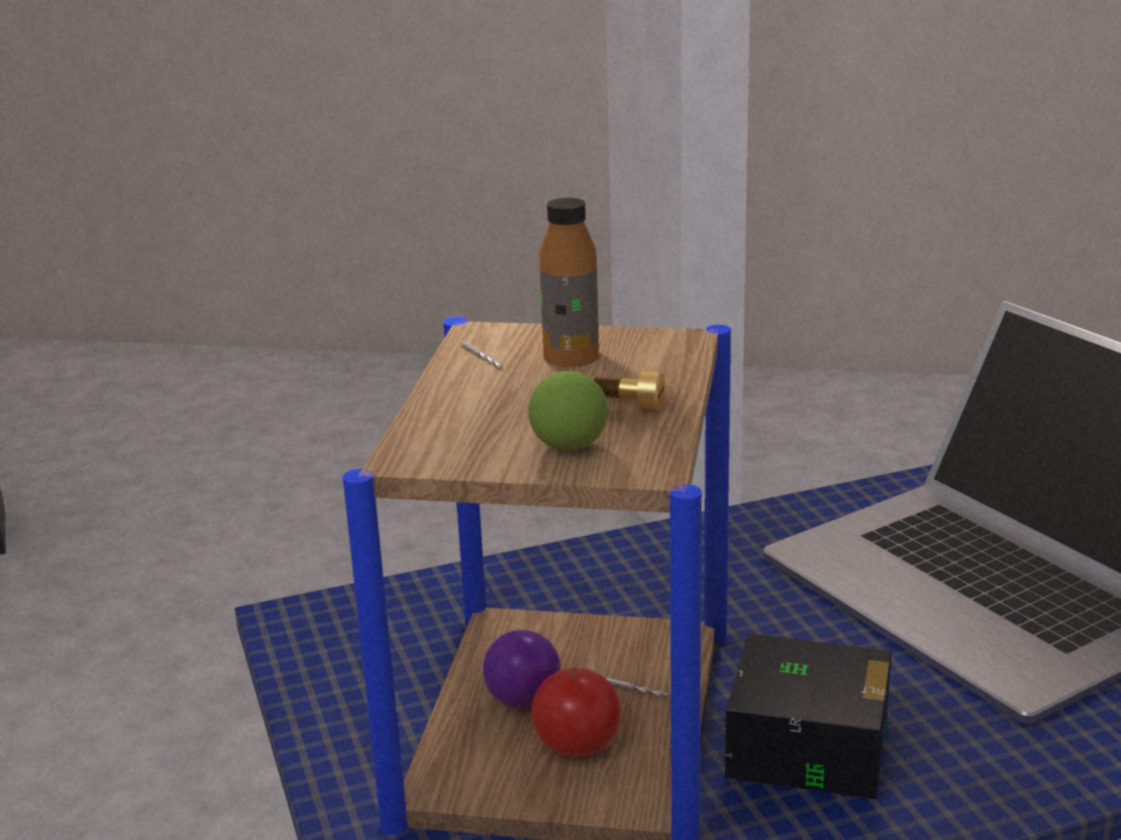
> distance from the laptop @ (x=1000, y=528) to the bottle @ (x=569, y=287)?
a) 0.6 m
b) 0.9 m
a
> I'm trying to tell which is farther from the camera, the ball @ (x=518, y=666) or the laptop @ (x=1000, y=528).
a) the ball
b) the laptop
b
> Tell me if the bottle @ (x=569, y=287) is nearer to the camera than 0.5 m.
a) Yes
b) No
b
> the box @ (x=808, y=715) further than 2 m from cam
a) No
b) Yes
a
